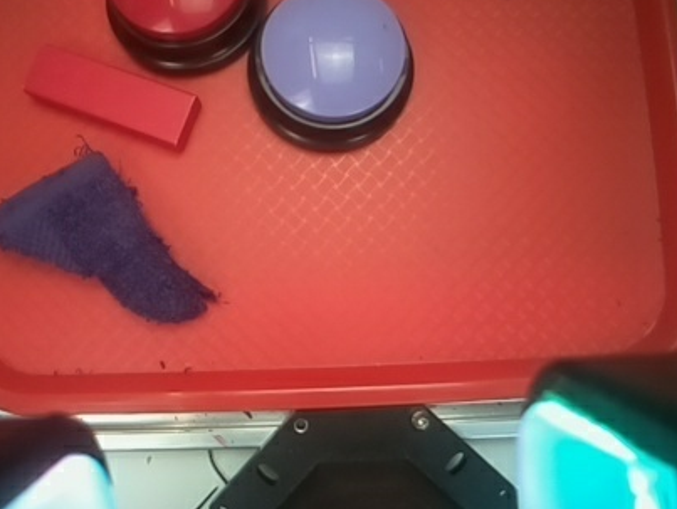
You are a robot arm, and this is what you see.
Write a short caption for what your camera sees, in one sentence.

Two domed buttons, a red block and a scrap of cloth seen from above by a robot's wrist camera.

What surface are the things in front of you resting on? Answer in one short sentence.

They are resting on a red tray with a textured, crosshatched base.

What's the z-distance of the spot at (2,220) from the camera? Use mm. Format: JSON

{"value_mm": 265}

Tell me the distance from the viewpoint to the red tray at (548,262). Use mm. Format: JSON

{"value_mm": 297}

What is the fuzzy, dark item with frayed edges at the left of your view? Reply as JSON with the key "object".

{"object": "piece of cloth"}

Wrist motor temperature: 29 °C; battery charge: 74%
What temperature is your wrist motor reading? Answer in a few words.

29 °C

